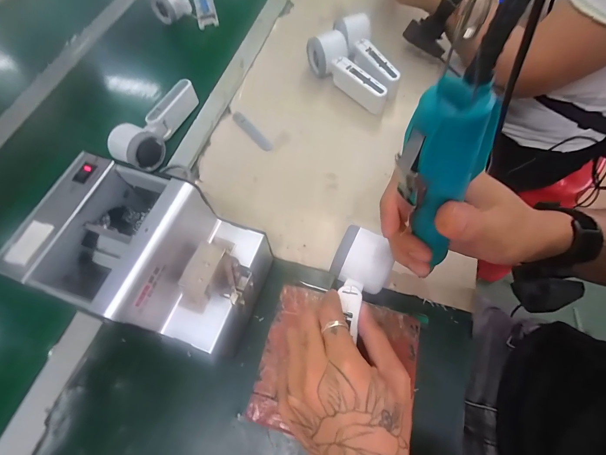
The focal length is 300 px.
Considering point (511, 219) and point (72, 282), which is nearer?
point (511, 219)

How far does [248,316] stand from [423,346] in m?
0.20

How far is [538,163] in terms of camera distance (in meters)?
0.58

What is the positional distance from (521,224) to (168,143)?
0.46 metres

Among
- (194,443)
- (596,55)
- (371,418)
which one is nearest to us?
(371,418)

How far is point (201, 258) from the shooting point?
0.907 feet

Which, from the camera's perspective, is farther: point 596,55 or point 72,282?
point 596,55

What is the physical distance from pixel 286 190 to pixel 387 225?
0.23 meters

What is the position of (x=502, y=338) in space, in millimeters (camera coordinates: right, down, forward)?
(282, 157, 429)

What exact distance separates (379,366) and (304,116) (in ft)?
1.24

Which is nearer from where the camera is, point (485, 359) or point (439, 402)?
point (439, 402)

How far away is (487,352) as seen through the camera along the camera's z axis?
1.362ft

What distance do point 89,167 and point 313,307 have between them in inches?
9.25

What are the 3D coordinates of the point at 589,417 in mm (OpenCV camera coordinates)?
(310, 206, 329)

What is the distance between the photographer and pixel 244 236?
0.31 m

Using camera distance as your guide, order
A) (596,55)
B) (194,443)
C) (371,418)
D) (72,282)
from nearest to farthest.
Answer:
(371,418) → (72,282) → (194,443) → (596,55)

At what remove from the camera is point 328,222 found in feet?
1.30

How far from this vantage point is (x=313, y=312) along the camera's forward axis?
251 millimetres

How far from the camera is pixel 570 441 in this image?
33.3cm

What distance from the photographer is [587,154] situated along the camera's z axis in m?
0.57

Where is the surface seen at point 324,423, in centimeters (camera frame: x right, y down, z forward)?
(1.5, 13.1, 20.3)

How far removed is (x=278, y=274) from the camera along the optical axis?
366 millimetres

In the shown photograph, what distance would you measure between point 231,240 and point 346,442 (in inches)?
7.85
